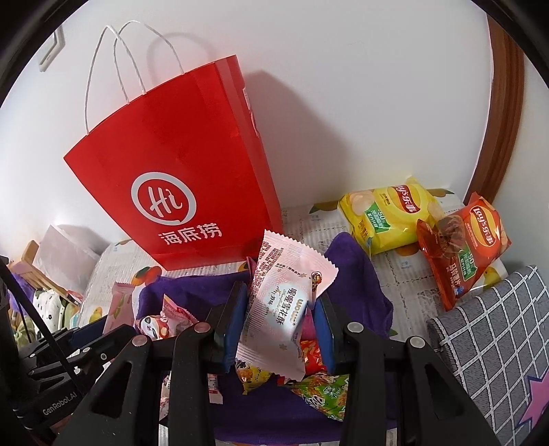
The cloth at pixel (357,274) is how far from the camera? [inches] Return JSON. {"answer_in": 10}
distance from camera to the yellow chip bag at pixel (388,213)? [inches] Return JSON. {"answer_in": 11}
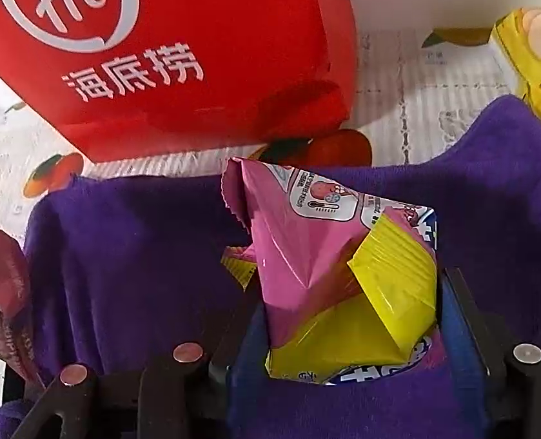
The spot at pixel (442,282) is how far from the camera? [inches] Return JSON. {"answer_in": 4}
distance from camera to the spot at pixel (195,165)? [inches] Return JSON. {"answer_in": 11}
